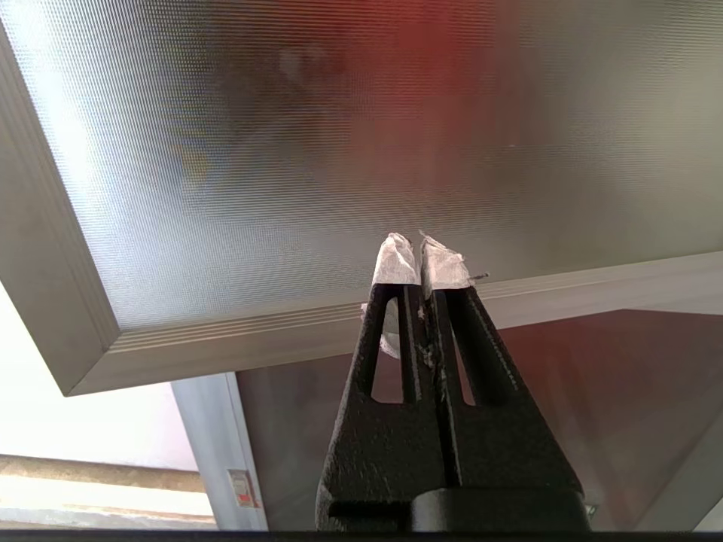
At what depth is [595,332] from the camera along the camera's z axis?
16.13 inches

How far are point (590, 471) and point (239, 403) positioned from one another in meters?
0.40

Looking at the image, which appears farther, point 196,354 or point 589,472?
point 589,472

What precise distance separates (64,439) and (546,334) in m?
1.01

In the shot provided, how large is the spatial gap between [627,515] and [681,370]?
276 mm

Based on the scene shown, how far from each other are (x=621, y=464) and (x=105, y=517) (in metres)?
1.10

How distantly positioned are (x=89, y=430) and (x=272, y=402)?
2.214ft

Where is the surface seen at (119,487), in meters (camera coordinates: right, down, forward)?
(-0.515, 0.462, 1.039)

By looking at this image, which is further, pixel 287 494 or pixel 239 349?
pixel 287 494

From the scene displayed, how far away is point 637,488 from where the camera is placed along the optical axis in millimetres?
553

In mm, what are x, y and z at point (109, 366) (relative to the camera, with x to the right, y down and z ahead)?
(-118, 45, 231)

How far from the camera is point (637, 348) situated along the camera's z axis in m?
0.42

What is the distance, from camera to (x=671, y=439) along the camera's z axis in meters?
0.49

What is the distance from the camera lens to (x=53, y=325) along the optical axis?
0.23 m

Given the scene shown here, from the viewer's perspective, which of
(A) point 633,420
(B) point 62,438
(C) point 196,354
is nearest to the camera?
(C) point 196,354

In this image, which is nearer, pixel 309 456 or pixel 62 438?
pixel 309 456

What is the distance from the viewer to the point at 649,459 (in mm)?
517

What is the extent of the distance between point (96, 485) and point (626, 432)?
104.7 centimetres

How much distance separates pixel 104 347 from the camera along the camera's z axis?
232 millimetres

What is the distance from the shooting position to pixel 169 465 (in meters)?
1.03

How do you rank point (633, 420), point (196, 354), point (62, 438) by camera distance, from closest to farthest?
point (196, 354) < point (633, 420) < point (62, 438)

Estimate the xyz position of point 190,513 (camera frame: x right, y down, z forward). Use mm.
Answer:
(-380, 542, 1083)

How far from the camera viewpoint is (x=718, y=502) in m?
0.55
